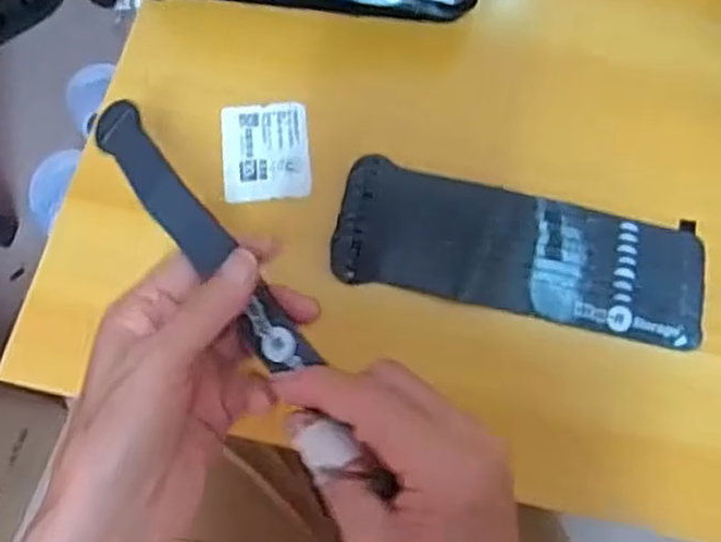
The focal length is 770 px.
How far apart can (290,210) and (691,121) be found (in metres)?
0.248

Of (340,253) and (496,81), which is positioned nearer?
(340,253)

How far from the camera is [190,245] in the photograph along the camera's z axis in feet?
1.098

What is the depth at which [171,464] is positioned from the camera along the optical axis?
0.294 m

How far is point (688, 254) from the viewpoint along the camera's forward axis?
428 mm

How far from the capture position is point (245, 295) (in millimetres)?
300

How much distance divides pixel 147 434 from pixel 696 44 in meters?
0.396

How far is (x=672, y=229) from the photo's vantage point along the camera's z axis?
0.434m

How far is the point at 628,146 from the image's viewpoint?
0.459 metres

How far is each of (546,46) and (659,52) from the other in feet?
0.232

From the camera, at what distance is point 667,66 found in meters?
0.470

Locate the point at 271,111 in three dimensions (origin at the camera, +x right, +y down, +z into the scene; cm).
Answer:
(-5.2, -9.5, 45.0)

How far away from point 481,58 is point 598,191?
110 mm

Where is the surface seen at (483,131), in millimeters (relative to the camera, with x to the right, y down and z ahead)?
(75, -86, 463)

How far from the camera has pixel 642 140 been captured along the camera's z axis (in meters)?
0.459

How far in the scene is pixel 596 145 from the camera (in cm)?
46.2

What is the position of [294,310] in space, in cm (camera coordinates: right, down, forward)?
(-2.6, 1.5, 31.3)

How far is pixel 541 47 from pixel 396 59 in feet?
0.312

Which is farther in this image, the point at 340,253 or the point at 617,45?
the point at 617,45

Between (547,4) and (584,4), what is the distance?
2.4 centimetres
